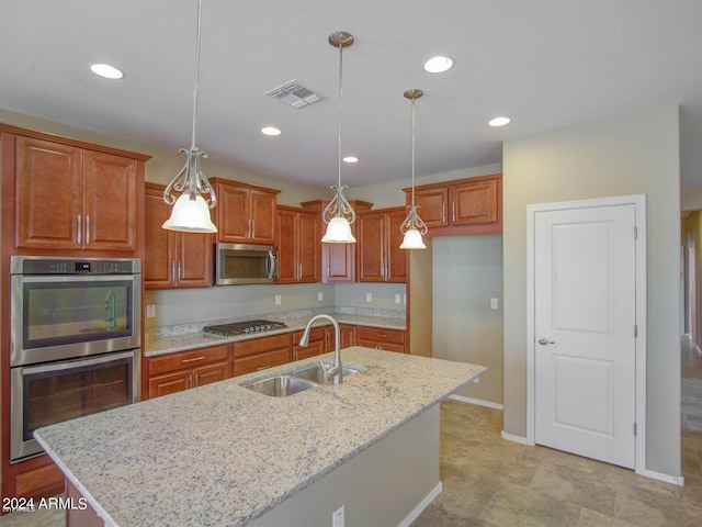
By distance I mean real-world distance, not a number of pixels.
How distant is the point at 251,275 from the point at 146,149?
155 centimetres

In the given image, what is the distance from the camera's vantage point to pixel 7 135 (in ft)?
7.64

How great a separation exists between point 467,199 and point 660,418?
7.54 ft

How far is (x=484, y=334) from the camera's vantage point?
424 cm

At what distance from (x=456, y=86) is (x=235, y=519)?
246 cm

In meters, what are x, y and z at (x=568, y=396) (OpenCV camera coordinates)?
(1.79, 1.10, 3.08)

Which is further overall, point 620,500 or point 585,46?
point 620,500

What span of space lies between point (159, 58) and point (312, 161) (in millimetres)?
2092

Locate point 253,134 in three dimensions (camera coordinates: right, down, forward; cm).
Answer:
(-83, -110, 319)

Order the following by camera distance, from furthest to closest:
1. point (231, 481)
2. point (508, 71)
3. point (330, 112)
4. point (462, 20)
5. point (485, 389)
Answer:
point (485, 389), point (330, 112), point (508, 71), point (462, 20), point (231, 481)

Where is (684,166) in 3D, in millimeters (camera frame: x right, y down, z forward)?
(3905, -1135, 4367)

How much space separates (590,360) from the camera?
2982 mm

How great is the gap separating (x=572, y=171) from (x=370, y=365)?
2.26 m

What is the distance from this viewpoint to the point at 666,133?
105 inches

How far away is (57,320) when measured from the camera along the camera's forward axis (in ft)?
8.22

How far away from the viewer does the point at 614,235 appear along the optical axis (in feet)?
9.38

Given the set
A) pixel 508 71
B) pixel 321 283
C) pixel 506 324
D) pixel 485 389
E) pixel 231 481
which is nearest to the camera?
pixel 231 481

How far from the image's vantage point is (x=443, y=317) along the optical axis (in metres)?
4.55

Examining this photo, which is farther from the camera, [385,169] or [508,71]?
[385,169]

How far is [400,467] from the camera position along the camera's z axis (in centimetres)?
221

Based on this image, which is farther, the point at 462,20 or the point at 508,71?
the point at 508,71

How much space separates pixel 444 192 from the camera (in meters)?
3.85

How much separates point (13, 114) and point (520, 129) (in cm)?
387
